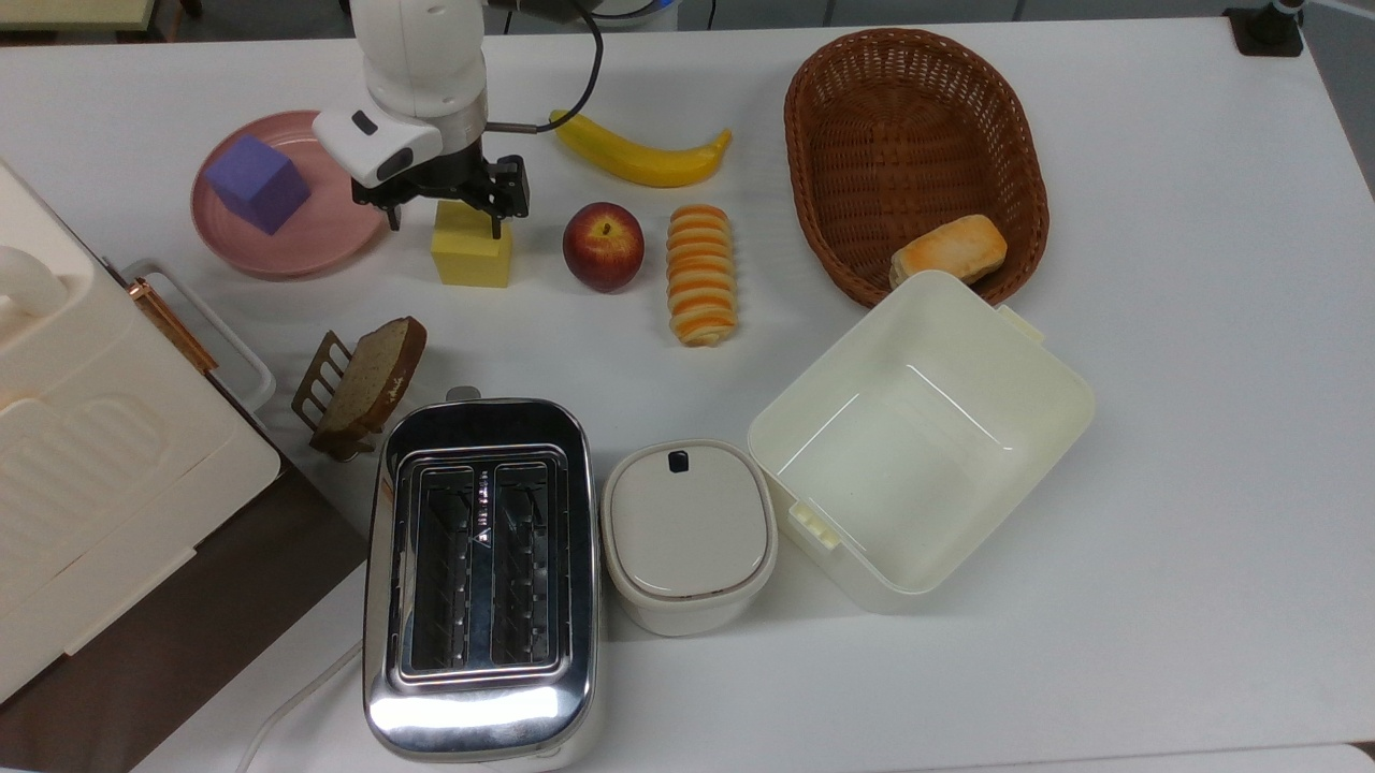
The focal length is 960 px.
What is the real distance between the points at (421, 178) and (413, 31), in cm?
17.7
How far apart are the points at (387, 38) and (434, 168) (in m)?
0.150
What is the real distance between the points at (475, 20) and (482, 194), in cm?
22.4
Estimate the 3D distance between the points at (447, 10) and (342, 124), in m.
0.143
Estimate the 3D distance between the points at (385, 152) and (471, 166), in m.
0.097
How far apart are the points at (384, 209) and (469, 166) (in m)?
0.132
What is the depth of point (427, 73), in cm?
65.1
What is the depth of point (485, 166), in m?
0.824
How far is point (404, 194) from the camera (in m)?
0.833
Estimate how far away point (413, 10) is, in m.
0.602
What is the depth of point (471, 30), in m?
0.644
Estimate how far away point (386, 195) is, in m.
0.846
